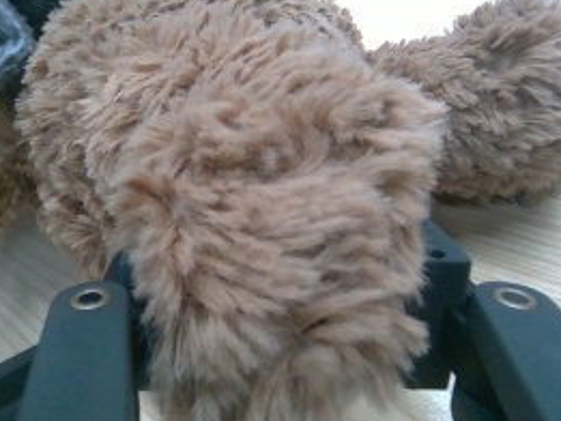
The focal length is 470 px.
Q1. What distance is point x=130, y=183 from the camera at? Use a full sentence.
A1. The range from the camera to point x=130, y=183 is 7.4 centimetres.

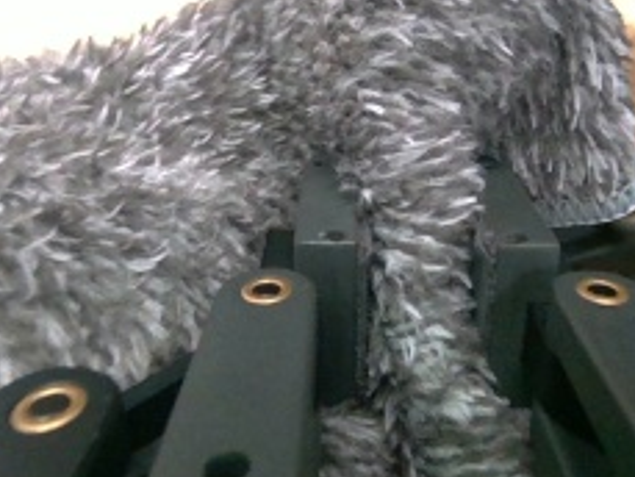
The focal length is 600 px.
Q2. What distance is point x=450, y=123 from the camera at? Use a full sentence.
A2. The range from the camera to point x=450, y=123 is 9.2 centimetres.

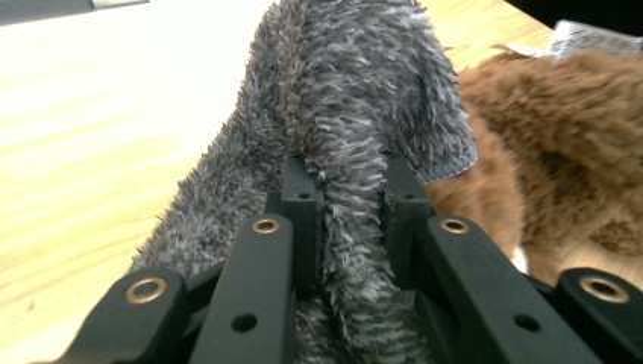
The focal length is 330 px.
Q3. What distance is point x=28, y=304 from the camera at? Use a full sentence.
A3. The range from the camera to point x=28, y=304 is 18.1 centimetres.

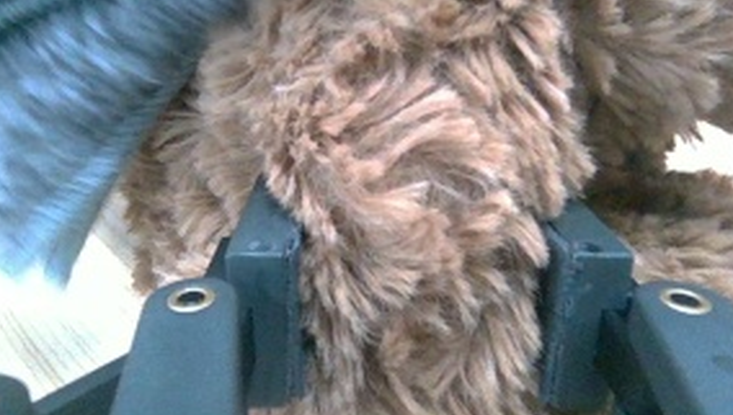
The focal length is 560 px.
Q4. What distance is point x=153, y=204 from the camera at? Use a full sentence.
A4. The range from the camera to point x=153, y=204 is 10.4 centimetres.

